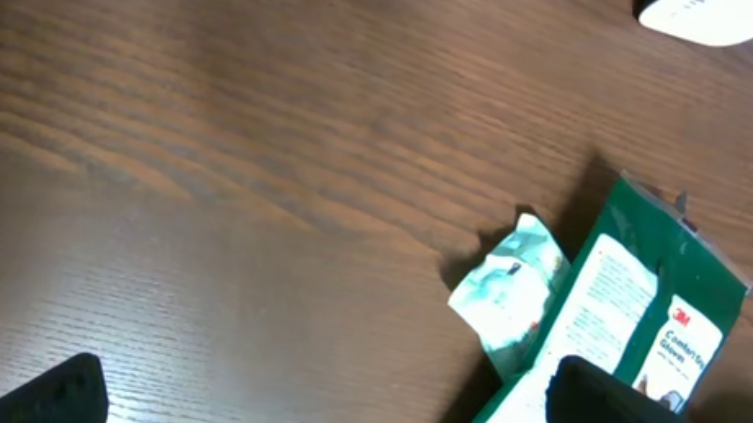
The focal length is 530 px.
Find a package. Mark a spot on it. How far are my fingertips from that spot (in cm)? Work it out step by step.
Where the fingertips would meet: pixel (314, 384), depth ≈ 9.5 cm
Package: pixel (502, 296), depth ≈ 32.0 cm
Forward = object depth - fingertip depth = 32.0 - 9.5 = 22.5 cm
Right of the fingertips ≈ 11.1 cm
Down from the fingertips ≈ 2.7 cm
Distance = √(forward² + right² + down²) = √(22.5² + 11.1² + 2.7²) = 25.2 cm
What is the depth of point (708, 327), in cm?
34.5
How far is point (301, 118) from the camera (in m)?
0.321
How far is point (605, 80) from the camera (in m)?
0.370
